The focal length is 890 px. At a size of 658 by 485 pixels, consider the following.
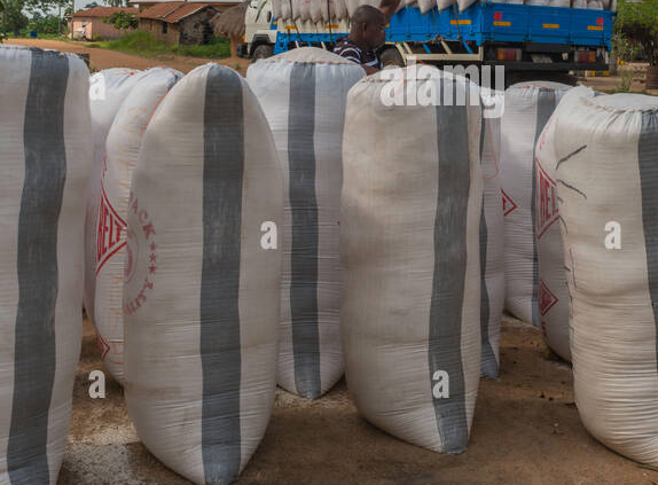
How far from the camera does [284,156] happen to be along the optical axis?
361 centimetres

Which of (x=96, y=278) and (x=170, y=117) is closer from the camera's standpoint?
(x=170, y=117)

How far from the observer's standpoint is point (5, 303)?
2.74m

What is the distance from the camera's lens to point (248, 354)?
3.07 m

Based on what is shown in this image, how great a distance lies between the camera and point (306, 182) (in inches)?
143

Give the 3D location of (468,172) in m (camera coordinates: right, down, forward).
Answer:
(0.51, -0.26, 3.23)

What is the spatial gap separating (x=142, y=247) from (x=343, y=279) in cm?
83

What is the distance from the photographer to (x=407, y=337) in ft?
10.6

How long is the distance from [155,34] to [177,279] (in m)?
45.5

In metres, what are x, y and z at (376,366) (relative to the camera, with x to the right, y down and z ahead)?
(0.18, 0.44, 3.31)

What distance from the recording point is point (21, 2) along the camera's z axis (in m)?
54.0

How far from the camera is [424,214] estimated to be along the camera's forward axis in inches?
124

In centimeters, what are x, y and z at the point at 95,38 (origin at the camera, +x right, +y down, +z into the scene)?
(-1360, -1209, 5340)

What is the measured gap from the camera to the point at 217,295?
298cm

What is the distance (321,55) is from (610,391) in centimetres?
180

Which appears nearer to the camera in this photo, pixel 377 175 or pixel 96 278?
pixel 377 175

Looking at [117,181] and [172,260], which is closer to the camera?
[172,260]

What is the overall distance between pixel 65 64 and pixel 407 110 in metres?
1.12

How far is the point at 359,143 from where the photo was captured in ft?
10.6

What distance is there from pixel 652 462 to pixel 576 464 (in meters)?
0.27

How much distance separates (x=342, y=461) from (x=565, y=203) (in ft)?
3.95
